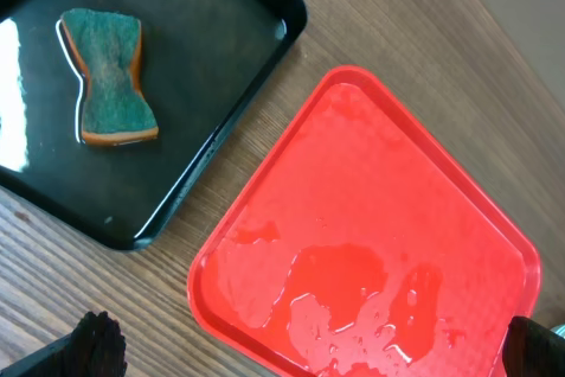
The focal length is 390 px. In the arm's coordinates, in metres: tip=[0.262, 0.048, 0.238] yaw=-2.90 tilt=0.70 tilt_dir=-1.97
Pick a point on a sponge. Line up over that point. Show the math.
Sponge: at (103, 33)
Spot straight below the gripper: (175, 266)
Gap right in the image ≈ -0.060 m
Gap up in the image ≈ 0.170 m
Image right, in the arm's axes = (cos(yaw), sin(yaw)) = (cos(-2.90), sin(-2.90)) = (-0.971, -0.239)
Image up, in the arm's axes = (-sin(yaw), cos(yaw)) = (0.239, -0.971)
Move = gap right * image right + gap up * image up = -0.060 * (-0.971, -0.239) + 0.170 * (0.239, -0.971) = (0.099, -0.151) m
New position = tip + move = (0.262, 0.048) + (0.099, -0.151) = (0.361, -0.103) m
Length of the move = sqrt(0.099^2 + (-0.151)^2) = 0.181 m
Lined up already (within 0.02 m)? 0.181 >= 0.02, so no
